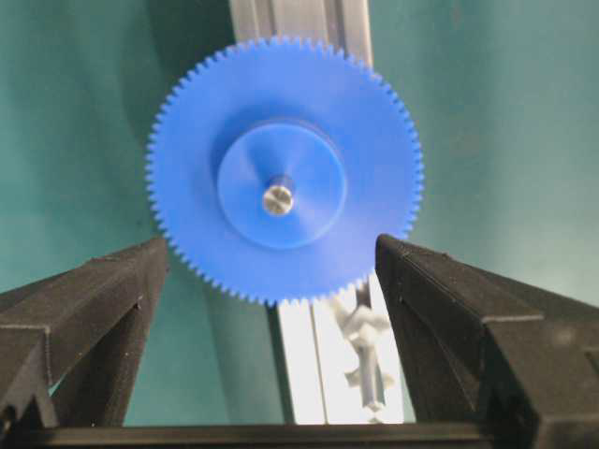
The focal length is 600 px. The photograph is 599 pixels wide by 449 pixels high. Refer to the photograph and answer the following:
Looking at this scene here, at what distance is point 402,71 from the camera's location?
287 mm

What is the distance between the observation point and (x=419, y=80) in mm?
288

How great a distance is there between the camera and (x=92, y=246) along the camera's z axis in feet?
1.054

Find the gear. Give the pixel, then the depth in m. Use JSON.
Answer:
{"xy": [197, 178], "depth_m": 0.246}

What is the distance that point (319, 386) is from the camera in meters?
0.308

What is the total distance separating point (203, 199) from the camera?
0.249 meters

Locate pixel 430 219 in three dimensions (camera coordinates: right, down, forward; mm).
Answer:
(73, -1, 309)

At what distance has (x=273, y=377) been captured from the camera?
33.9cm

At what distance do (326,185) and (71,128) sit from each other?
148 millimetres

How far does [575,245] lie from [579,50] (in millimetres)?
99

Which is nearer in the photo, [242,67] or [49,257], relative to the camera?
[242,67]

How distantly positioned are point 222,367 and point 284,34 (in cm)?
18.7

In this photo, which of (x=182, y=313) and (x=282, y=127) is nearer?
(x=282, y=127)

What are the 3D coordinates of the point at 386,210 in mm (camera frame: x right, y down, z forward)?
(40, -4, 246)

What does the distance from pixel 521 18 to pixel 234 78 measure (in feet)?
0.466

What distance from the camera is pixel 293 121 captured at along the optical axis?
23.2cm

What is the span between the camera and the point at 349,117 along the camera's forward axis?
234mm
